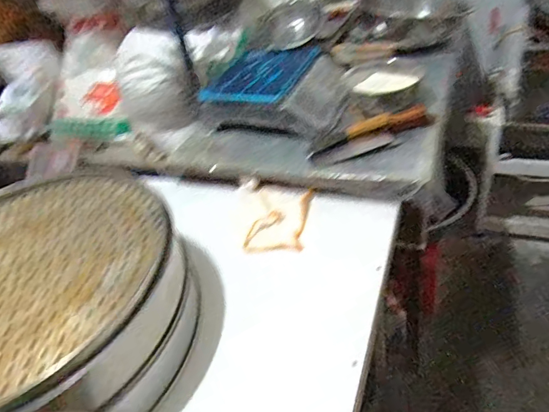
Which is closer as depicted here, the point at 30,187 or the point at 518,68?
the point at 30,187

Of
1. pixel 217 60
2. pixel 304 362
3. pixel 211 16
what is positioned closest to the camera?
pixel 304 362

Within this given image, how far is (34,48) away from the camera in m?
1.719

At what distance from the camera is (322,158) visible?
3.309ft

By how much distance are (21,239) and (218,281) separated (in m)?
0.368

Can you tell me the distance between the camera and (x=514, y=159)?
175.6 centimetres

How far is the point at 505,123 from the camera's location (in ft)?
5.371

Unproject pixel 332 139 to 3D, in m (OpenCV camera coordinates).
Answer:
(0.136, -0.157, 1.019)

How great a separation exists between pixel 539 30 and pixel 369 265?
3.684 ft

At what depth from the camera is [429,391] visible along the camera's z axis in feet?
4.266

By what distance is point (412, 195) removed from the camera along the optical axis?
87.2 cm

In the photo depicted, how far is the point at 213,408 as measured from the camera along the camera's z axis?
2.327ft

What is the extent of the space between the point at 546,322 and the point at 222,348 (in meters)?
1.179

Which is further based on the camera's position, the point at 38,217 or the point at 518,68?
the point at 518,68

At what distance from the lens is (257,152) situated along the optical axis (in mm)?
1071

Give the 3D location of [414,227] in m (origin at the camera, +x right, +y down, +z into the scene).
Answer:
(0.333, 0.051, 1.028)

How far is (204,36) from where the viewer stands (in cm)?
134.4

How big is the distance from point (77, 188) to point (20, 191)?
143 mm

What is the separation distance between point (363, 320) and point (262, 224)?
0.282 metres

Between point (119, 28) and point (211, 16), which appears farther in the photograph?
point (119, 28)

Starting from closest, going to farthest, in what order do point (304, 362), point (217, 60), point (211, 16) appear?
point (304, 362) → point (217, 60) → point (211, 16)

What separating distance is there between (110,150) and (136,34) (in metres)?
0.595

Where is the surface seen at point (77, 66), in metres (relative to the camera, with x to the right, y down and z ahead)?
(-0.800, -0.566, 1.765)
